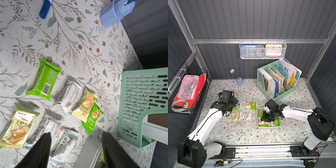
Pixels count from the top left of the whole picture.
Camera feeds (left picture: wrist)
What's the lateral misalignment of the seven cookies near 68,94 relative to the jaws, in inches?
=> Left by 0.6 in.
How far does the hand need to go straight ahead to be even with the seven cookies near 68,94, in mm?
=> Roughly 144 mm.
